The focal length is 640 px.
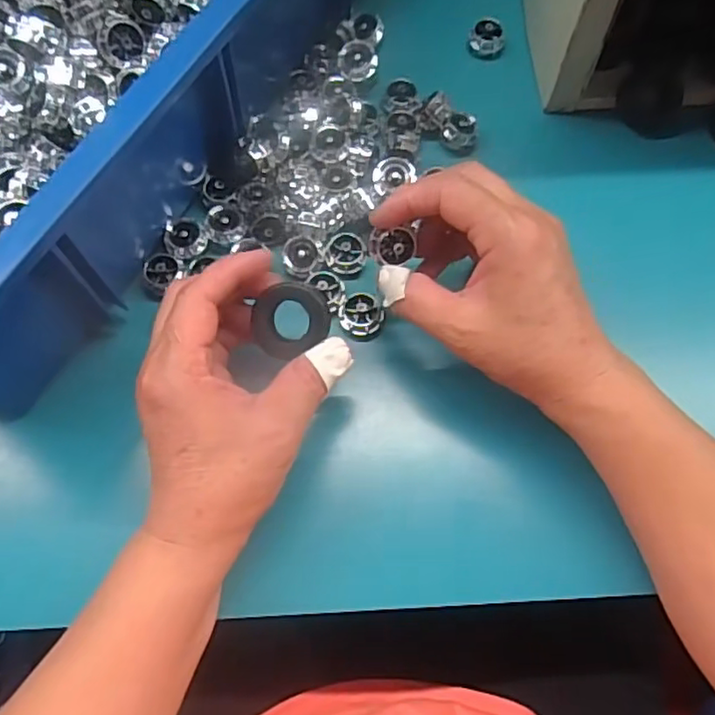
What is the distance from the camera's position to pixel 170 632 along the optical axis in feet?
0.893

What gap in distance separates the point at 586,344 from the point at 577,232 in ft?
0.616

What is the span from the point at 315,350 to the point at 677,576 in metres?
0.192

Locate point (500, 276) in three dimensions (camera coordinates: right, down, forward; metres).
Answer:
(0.064, -0.036, 0.288)

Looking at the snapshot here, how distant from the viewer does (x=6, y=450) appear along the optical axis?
1.140ft

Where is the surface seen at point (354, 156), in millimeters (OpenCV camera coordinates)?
(-2, -124, 396)

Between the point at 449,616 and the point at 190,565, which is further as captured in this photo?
the point at 449,616

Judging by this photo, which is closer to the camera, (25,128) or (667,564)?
(667,564)

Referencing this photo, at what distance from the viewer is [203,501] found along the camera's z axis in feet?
0.895

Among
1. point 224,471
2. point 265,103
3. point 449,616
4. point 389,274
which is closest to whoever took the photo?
point 224,471

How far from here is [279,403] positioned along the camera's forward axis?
0.288 meters

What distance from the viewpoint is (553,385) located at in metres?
0.288

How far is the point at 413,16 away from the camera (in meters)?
0.480

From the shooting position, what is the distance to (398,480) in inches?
13.24

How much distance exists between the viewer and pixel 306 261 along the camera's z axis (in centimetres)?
37.4

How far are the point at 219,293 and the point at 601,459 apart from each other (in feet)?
0.629

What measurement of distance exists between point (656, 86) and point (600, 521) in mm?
295

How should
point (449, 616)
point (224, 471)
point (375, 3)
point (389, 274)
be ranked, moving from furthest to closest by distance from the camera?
1. point (449, 616)
2. point (375, 3)
3. point (389, 274)
4. point (224, 471)

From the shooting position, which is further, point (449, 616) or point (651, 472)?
point (449, 616)

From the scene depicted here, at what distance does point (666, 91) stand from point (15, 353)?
1.412ft

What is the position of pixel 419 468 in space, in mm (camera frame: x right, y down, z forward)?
(33, 58, 338)

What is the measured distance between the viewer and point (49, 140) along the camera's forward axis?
13.00 inches

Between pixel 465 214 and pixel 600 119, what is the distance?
206 millimetres
